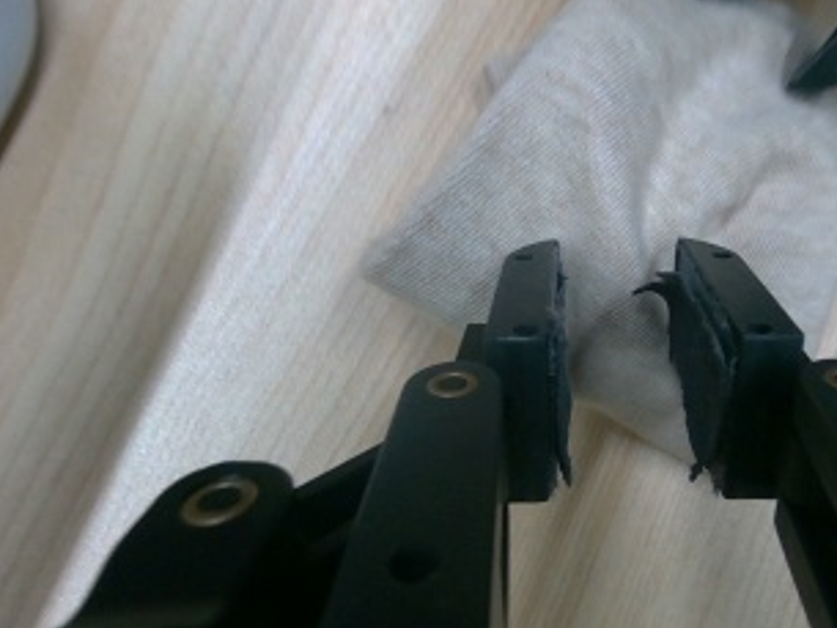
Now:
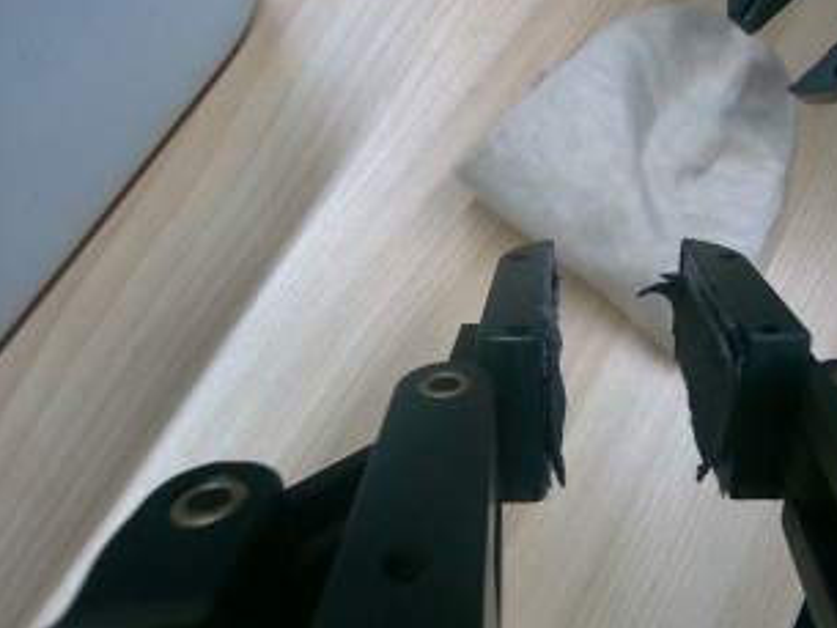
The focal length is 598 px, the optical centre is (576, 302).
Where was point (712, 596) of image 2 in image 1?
out of view
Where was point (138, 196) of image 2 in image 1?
out of view
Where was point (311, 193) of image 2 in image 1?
[173, 301]
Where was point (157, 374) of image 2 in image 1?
out of view
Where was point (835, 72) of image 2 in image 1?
moved
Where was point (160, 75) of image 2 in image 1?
out of view
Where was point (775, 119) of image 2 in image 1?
out of view
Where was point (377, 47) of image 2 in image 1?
[240, 63]
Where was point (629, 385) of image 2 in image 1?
[661, 516]
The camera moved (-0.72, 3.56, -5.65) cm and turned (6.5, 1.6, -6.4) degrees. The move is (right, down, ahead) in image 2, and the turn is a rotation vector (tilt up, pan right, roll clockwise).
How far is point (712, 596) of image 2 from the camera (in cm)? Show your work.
Match in image 1: out of view, so can't triangulate
Estimated depth ≈ 16.5 cm
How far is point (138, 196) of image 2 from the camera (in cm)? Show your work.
Match in image 1: out of view, so can't triangulate
Estimated depth ≈ 16.4 cm
